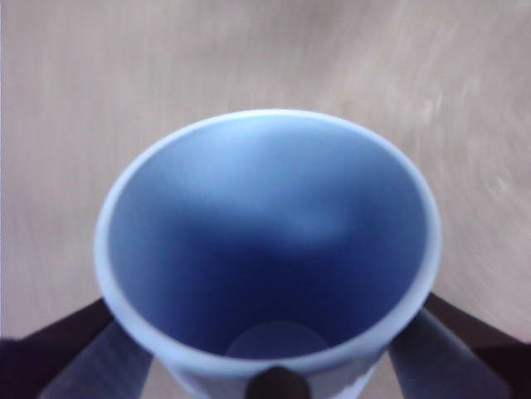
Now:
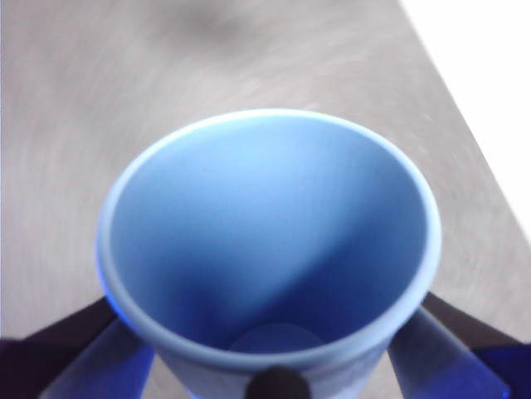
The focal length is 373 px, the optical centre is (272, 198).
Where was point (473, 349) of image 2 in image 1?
on the gripper
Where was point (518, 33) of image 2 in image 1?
out of view
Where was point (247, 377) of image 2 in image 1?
on the gripper
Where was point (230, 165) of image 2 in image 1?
moved
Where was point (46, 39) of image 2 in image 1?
out of view
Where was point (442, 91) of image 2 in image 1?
out of view
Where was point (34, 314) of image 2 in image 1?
[33, 273]
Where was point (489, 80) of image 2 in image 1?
out of view
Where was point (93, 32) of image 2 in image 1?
out of view
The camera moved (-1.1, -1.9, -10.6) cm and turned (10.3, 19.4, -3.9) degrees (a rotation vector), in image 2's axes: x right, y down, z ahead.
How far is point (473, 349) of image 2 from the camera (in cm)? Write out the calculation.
In image 1: it moves with the camera, so can't triangulate
Depth ≈ 7.8 cm
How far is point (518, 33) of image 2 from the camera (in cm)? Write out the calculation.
In image 1: out of view, so can't triangulate
Depth ≈ 56.3 cm
